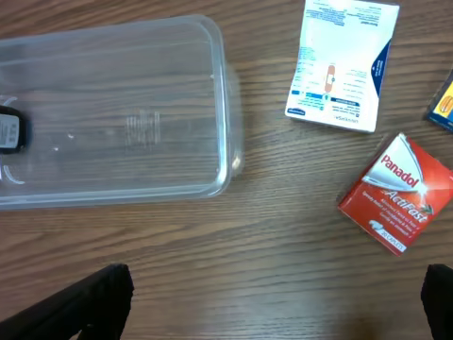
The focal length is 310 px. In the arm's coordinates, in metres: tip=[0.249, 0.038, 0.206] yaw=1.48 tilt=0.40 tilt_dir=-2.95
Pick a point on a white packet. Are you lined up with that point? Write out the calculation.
White packet: at (347, 25)
Where the gripper would land: (299, 194)
Error right in the picture ≈ 0.041 m
Error up in the picture ≈ 0.151 m
Picture right, in the arm's axes = (cos(yaw), sin(yaw)) = (cos(1.48), sin(1.48)) = (0.091, 0.996)
Picture up, in the arm's axes = (-sin(yaw), cos(yaw)) = (-0.996, 0.091)
Move = error right × picture right + error up × picture up = 0.041 × (0.091, 0.996) + 0.151 × (-0.996, 0.091) = (-0.147, 0.055) m
Goal = tip + move = (0.249, 0.038) + (-0.147, 0.055) = (0.102, 0.093) m
Distance to move = √((-0.147)² + 0.055²) = 0.157 m
Lined up (within 0.02 m)? 0.157 ≥ 0.02, so no
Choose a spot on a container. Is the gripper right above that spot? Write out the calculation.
Container: at (121, 90)
Where the gripper would land: (299, 194)
Error right in the picture ≈ -0.196 m
Error up in the picture ≈ 0.109 m
Picture right, in the arm's axes = (cos(yaw), sin(yaw)) = (cos(1.48), sin(1.48)) = (0.091, 0.996)
Picture up, in the arm's axes = (-sin(yaw), cos(yaw)) = (-0.996, 0.091)
Move = error right × picture right + error up × picture up = -0.196 × (0.091, 0.996) + 0.109 × (-0.996, 0.091) = (-0.126, -0.185) m
Goal = tip + move = (0.249, 0.038) + (-0.126, -0.185) = (0.123, -0.147) m
Distance to move = √((-0.126)² + (-0.185)²) = 0.224 m
Lined up (within 0.02 m)? 0.224 ≥ 0.02, so no
